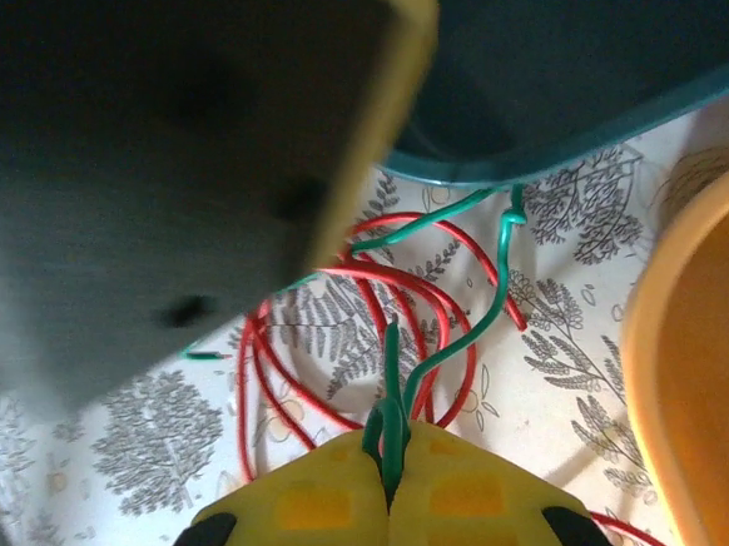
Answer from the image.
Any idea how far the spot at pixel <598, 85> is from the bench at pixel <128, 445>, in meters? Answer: 0.23 meters.
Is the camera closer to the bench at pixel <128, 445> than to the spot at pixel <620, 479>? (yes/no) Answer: No.
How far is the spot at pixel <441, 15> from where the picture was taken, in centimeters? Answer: 18 centimeters.
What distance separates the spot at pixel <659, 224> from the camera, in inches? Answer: 6 inches.
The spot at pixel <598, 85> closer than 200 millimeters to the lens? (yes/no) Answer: Yes.
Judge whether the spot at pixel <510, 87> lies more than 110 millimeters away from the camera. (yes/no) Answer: Yes.
